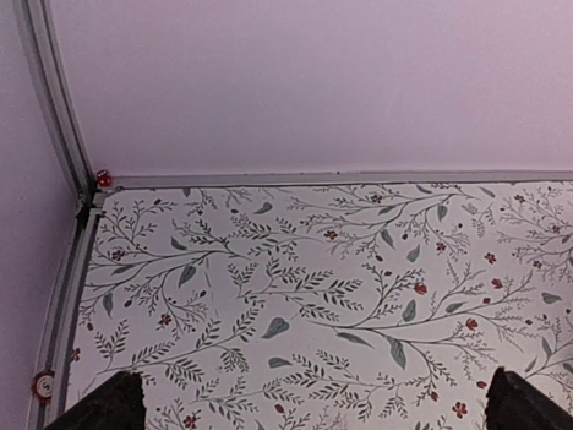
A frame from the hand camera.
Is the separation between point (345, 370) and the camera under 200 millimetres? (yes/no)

no

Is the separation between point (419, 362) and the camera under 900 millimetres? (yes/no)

yes

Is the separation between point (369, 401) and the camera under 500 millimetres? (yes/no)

yes

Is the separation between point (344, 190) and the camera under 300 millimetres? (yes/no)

no

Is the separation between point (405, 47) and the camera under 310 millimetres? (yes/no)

no

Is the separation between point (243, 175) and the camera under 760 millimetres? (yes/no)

yes

